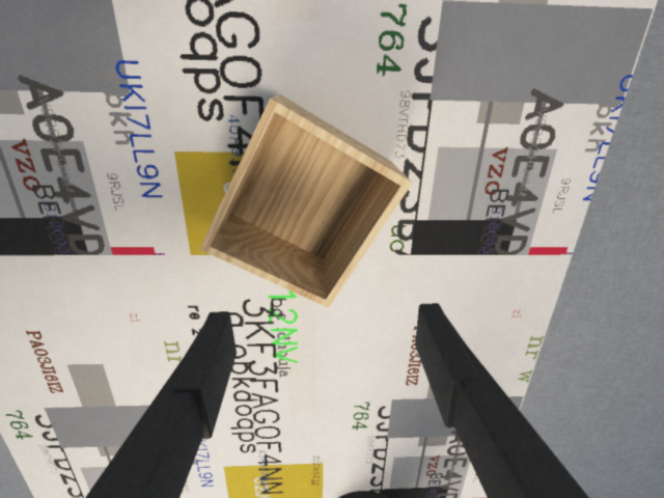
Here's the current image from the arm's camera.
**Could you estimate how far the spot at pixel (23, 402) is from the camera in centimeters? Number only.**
36.5

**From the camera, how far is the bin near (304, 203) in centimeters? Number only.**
29.0

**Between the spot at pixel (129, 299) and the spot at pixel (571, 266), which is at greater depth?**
spot at pixel (571, 266)

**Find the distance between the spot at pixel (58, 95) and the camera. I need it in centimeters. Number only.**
25.1

